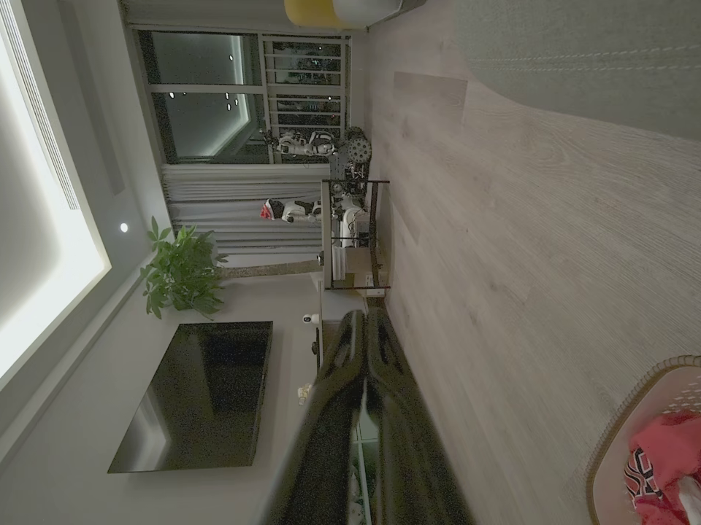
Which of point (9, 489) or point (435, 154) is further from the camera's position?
point (9, 489)

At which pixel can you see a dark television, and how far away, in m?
(204, 397), 2.519 m

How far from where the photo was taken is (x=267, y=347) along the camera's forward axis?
289.0cm

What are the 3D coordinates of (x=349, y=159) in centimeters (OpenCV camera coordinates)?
(-0.4, -95.0, 338.2)

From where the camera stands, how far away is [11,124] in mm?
2762

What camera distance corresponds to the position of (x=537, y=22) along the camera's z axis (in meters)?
0.223

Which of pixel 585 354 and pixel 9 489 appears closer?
pixel 585 354

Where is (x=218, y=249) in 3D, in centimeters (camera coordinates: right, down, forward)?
(-149.0, -14.8, 421.7)

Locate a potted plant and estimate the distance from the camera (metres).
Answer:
(181, 273), 3.668 metres

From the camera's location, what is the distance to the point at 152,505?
1.989m

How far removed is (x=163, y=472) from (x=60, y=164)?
262.5 centimetres

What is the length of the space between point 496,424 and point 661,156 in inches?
33.56

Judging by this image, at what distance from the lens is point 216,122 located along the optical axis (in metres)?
4.050

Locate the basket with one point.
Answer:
(634, 394)

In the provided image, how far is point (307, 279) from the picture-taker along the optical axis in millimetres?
3651

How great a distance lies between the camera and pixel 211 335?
3.090 m

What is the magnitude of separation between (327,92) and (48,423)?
3671 mm

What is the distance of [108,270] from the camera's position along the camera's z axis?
359.1 centimetres

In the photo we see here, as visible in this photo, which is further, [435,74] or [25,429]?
[25,429]

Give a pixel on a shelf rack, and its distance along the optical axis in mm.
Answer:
(352, 232), 3236 mm

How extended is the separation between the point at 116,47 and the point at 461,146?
11.945ft
